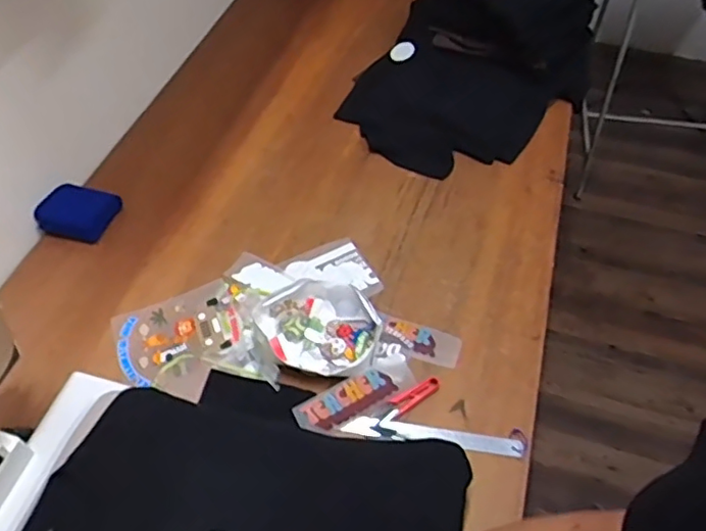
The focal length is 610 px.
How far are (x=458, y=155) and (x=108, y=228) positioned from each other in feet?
2.305

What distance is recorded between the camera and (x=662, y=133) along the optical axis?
2.545 meters

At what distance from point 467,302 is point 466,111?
477 millimetres

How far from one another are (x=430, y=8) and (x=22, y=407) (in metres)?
1.118

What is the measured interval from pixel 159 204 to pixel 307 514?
27.47 inches

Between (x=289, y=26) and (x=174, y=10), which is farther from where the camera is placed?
(x=289, y=26)

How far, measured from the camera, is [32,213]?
109.1 cm

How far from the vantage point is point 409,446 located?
0.803m

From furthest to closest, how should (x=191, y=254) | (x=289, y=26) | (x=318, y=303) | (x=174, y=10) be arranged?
1. (x=289, y=26)
2. (x=174, y=10)
3. (x=191, y=254)
4. (x=318, y=303)

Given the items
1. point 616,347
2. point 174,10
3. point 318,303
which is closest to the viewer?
point 318,303

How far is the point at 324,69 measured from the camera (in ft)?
4.847

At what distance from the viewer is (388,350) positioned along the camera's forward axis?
981mm

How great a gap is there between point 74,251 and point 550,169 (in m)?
0.930

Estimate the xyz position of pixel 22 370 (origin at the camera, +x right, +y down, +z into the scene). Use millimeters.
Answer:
(-508, 161, 946)

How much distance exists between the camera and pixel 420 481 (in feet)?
2.487

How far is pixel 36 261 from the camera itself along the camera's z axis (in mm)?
1082

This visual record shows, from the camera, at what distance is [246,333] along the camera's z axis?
987mm

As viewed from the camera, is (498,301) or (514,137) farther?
(514,137)

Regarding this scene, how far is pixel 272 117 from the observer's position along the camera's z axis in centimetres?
137.0

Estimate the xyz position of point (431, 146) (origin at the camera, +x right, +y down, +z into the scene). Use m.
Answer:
(0.164, -0.250, 1.289)

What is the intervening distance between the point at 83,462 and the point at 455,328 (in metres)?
0.579

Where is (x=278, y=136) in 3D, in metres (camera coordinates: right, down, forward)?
(-0.161, -0.278, 1.321)

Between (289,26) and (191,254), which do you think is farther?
(289,26)
